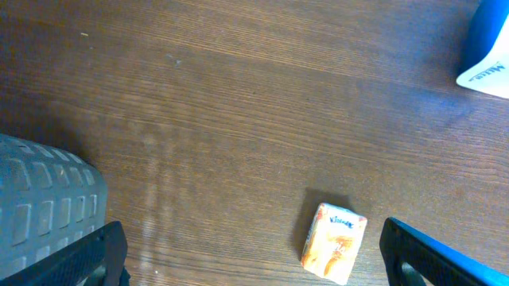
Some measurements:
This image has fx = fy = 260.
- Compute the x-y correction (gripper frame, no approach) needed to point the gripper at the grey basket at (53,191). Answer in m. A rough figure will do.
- left 0.16 m / down 0.05 m
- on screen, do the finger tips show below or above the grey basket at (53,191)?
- below
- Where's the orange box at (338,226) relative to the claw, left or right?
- right
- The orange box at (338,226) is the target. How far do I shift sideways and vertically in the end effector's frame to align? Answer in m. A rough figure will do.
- right 0.09 m / down 0.14 m
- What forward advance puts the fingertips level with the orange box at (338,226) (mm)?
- about 147 mm
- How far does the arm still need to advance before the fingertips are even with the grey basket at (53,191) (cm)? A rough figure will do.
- about 10 cm
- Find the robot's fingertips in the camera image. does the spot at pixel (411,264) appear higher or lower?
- lower
